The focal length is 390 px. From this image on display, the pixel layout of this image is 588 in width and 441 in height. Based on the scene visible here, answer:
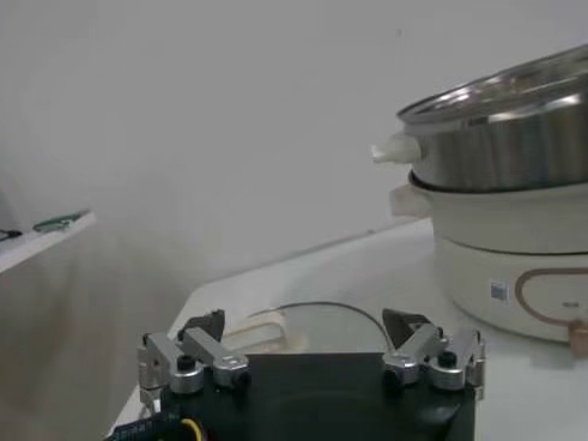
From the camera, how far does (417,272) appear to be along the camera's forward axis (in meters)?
0.550

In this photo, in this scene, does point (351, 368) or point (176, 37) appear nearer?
point (351, 368)

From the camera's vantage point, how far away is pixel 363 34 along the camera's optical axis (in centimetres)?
65.2

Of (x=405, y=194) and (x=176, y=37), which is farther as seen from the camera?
(x=176, y=37)

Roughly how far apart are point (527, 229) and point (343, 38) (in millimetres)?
471

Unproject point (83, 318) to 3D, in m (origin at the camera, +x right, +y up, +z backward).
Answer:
(-0.440, -0.203, -0.802)

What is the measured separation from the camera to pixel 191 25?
649 mm

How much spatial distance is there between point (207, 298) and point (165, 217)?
17.7 centimetres

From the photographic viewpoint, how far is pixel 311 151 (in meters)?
0.705

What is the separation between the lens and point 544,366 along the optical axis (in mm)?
329

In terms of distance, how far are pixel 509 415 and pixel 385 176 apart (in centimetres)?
47.6

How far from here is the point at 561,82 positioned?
0.266m

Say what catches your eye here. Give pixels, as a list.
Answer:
- clear glass cover [310, 328]

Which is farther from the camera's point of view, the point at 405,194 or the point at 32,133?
the point at 32,133

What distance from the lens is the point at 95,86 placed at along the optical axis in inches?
26.62

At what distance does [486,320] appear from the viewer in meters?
0.379

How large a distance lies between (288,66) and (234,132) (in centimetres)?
14.5

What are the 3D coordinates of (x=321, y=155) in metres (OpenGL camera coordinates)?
(0.049, 0.116, -0.707)
